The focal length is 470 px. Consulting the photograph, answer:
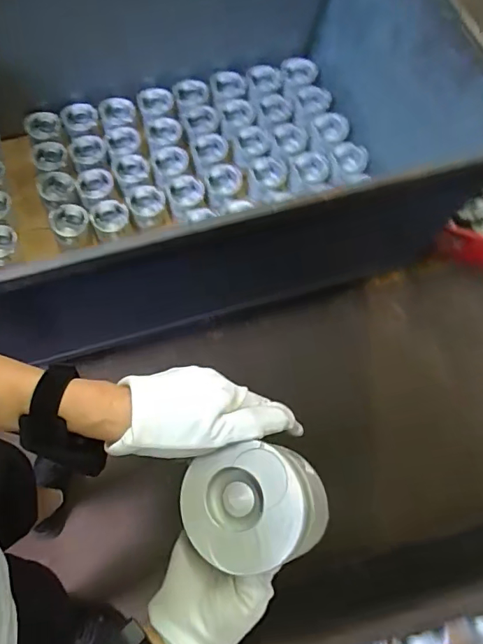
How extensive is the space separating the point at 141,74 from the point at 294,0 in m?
0.427

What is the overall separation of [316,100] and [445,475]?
103.5 centimetres

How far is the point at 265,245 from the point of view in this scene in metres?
0.800

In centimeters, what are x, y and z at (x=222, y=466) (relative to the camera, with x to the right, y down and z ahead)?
(-1.7, 10.6, 35.3)

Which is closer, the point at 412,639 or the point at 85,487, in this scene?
the point at 412,639

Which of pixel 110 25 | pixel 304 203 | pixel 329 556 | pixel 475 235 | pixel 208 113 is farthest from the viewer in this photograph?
pixel 475 235

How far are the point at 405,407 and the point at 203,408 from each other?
1045 mm

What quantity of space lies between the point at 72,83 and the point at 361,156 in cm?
79.0

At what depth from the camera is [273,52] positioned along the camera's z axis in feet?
4.417

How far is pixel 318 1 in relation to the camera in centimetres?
126.2

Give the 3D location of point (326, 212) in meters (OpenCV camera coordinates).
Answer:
(0.128, -0.175, 0.788)

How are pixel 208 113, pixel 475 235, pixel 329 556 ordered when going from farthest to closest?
1. pixel 475 235
2. pixel 208 113
3. pixel 329 556

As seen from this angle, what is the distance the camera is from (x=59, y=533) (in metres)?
1.078

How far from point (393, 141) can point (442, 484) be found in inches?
33.29

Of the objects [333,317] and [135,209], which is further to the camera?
[333,317]

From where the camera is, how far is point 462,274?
59.17 inches

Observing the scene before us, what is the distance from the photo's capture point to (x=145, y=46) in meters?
1.190

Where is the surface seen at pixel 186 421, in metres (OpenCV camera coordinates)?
(-0.041, 0.069, 0.331)

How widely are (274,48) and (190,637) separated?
4.592ft

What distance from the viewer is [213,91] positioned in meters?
1.275

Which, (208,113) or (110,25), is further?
(208,113)

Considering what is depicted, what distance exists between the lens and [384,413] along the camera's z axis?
49.74 inches

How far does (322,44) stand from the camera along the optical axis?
4.437ft
